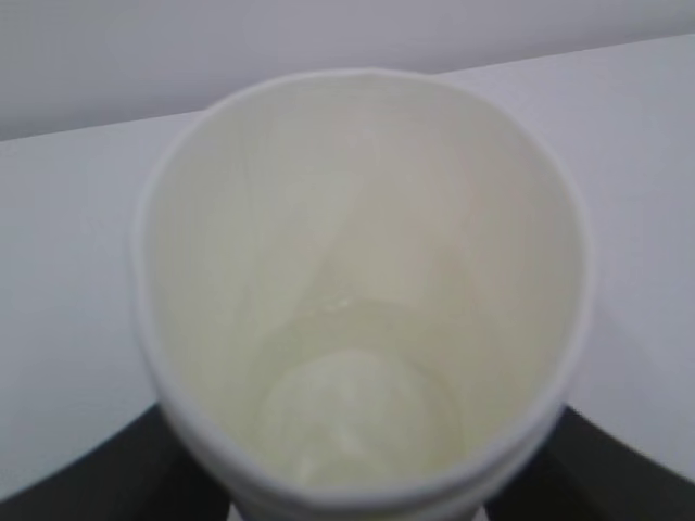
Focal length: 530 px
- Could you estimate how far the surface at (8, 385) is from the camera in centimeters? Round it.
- 17 cm.
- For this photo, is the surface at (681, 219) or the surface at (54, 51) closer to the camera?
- The surface at (681, 219).
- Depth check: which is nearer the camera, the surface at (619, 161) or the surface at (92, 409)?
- The surface at (92, 409).
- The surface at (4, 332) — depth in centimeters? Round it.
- 19 cm.
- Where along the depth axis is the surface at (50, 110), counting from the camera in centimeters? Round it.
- 33 cm.
